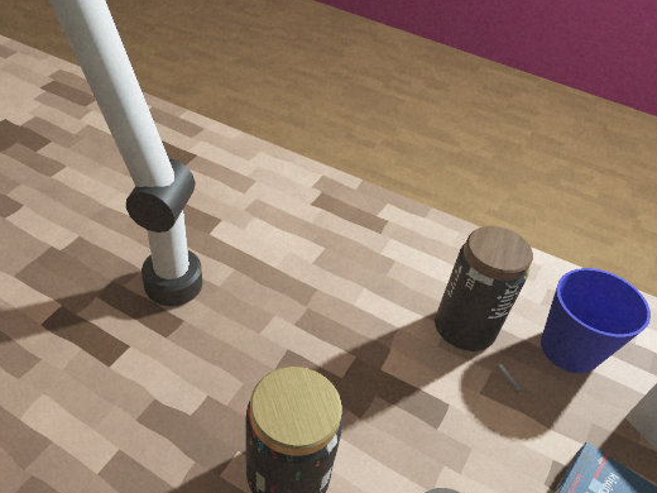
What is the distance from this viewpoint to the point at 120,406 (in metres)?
0.588

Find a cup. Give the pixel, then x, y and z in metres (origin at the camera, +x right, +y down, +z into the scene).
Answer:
(599,311), at (0.292, 0.071, 0.692)

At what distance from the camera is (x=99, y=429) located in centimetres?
56.9

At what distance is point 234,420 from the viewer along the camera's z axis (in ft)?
1.945

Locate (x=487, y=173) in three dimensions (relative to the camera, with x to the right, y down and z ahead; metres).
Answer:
(0.579, -0.269, 2.316)

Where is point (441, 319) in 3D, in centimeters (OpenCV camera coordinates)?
(12.2, 8.0, 67.8)

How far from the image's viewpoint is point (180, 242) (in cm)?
63.6

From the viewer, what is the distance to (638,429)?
635mm

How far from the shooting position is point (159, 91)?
252.2cm

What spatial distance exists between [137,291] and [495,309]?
0.399m

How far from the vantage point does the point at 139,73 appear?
260.7 cm

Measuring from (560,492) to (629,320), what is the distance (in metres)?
0.205

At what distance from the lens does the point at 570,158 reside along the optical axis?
7.966ft
